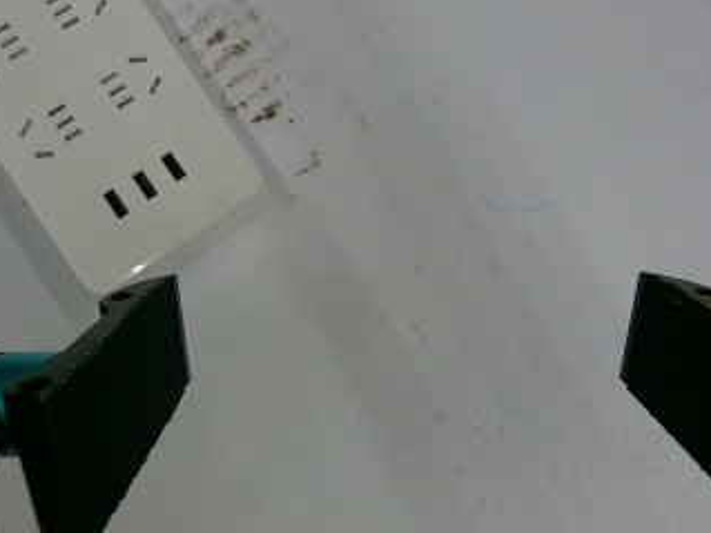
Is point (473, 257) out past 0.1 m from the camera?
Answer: yes
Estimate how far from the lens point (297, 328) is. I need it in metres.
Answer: 0.227 m
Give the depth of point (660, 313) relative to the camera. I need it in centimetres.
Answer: 9.1 cm
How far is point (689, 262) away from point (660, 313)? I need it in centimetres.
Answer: 18.7 cm
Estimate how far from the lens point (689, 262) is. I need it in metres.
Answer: 0.242 m
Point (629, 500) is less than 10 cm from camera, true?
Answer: no
